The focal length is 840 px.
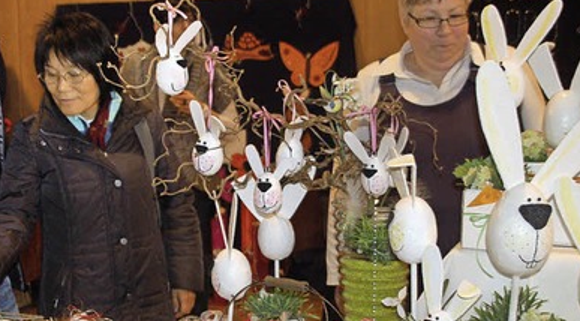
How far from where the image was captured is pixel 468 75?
2221 mm

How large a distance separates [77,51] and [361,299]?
34.9 inches

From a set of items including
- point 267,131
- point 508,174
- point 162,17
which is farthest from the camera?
point 162,17

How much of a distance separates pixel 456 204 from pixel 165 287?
77 centimetres

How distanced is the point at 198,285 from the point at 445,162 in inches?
29.4

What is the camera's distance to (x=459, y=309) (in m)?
1.37

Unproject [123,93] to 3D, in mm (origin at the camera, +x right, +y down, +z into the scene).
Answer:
(-416, -167, 2094)

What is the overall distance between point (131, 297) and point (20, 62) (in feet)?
9.92

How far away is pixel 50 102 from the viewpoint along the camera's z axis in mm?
2025

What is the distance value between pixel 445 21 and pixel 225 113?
0.95m

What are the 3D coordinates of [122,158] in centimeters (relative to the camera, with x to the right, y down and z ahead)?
(-42, -1, 207)

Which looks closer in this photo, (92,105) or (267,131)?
(267,131)

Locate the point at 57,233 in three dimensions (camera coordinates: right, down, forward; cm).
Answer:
(-57, 18, 203)

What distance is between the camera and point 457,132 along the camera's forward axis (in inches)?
86.0

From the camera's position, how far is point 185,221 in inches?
90.0

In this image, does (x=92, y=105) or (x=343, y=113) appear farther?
(x=92, y=105)

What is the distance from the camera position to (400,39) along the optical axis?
158 inches

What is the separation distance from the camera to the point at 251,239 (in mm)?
3531

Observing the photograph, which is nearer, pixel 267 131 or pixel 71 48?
pixel 267 131

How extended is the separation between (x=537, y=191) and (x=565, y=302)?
0.27 metres

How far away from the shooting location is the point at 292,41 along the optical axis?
4032 millimetres

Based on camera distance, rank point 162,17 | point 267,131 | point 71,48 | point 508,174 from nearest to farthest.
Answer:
point 508,174 < point 267,131 < point 71,48 < point 162,17

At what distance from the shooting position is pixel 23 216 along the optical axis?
2.01 m
